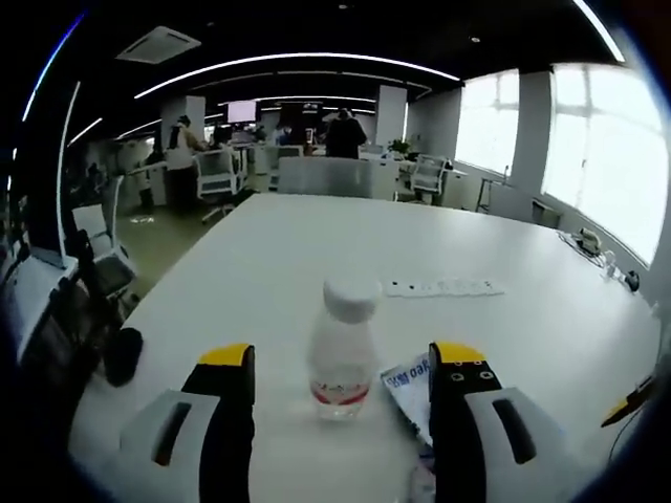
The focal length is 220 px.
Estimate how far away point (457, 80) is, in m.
3.037
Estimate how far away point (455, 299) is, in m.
0.377
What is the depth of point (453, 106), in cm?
366.0
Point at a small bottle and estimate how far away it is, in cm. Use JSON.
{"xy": [341, 355], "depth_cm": 12.1}
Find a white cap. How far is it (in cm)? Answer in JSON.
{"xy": [350, 293], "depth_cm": 11.0}
